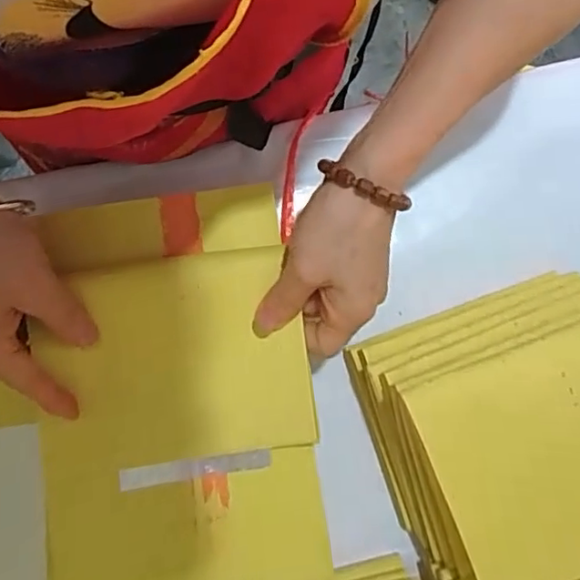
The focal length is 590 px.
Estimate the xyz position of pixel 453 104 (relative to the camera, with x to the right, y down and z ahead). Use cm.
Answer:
(8.3, -9.5, 29.3)

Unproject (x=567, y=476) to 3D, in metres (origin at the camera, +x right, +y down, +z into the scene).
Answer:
(0.151, 0.097, 0.363)

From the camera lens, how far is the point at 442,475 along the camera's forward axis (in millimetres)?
340

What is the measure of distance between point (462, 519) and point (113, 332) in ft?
0.693

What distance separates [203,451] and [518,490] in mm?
177

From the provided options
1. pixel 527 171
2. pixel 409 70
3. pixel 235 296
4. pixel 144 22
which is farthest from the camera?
pixel 527 171

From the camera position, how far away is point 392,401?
36.5 centimetres

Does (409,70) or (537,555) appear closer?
(409,70)

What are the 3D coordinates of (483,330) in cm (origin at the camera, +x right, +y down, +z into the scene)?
(11.8, 2.1, 38.5)

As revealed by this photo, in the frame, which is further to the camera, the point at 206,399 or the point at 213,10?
the point at 206,399

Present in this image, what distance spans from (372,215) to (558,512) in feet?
0.649

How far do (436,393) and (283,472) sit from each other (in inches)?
3.95

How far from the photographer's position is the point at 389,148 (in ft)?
0.966

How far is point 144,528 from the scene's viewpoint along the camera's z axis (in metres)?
0.366

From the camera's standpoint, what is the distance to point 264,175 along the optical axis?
0.410 metres

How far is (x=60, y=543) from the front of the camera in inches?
14.12

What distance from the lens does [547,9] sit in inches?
11.12

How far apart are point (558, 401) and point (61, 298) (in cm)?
27.7

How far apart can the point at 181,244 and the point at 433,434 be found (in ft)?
0.584

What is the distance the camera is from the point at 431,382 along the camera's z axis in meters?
0.345

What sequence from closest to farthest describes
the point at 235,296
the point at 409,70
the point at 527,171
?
the point at 409,70, the point at 235,296, the point at 527,171

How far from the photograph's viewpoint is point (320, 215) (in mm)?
309

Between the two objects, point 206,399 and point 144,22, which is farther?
point 206,399
